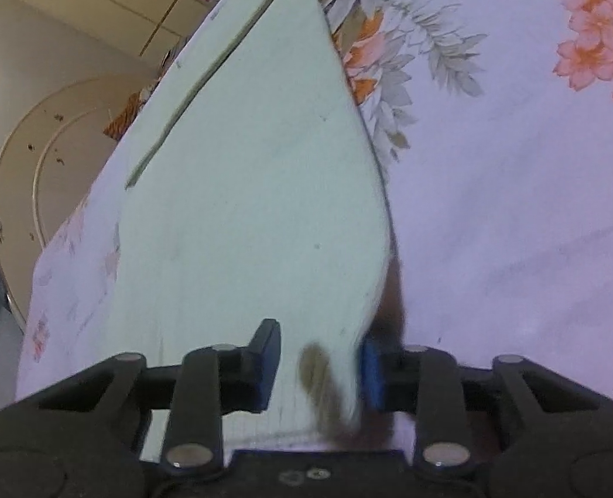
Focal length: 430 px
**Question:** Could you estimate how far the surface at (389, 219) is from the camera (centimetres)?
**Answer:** 17.2 centimetres or so.

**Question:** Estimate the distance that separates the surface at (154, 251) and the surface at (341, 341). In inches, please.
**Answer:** It comes to 11.1 inches.

